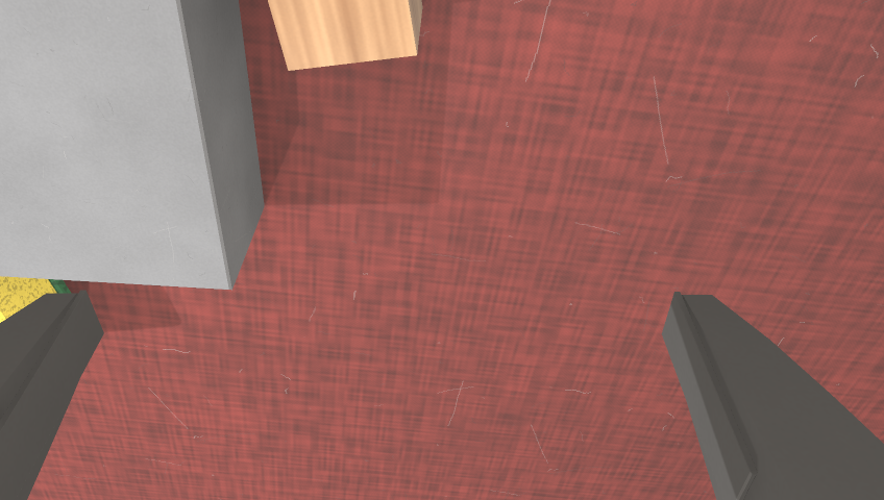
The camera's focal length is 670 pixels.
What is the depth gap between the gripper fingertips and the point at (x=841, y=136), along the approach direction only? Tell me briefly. Close to 13.1 centimetres.
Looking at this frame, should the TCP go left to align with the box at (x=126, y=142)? yes
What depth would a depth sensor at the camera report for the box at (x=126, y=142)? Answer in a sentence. That's 19.4 centimetres.
